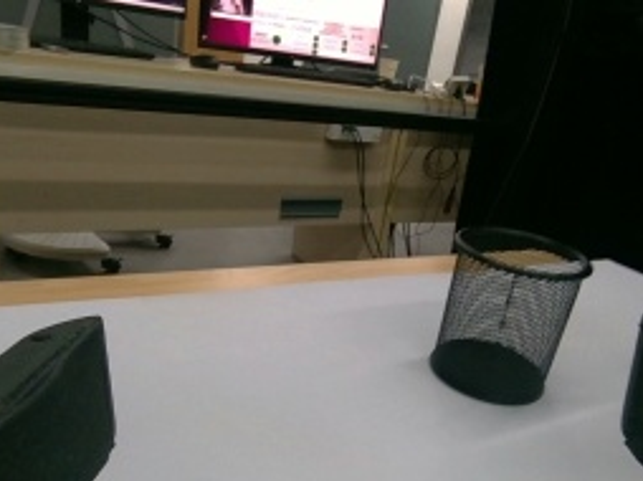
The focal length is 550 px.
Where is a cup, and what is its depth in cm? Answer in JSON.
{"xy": [520, 272], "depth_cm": 33.1}
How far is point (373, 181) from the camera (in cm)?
174.5
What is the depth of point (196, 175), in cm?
150.4
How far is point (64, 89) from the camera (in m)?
1.003
